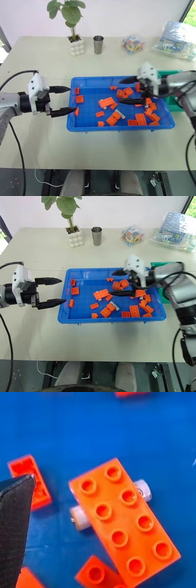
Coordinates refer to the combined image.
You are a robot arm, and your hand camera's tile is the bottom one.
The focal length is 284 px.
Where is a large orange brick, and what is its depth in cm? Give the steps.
Pixel: (125, 521)
Opposite edges: (90, 471), (155, 573)
Size in the image = √((155 − 90)² + (573 − 471)²) = 121 px
True size ≈ 6.5 cm
Depth = focal length × true size / size in the image = 284 × 6.5 / 121 = 15.3 cm
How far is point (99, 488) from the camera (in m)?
0.160
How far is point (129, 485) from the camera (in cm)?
16.1
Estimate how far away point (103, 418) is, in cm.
20.9
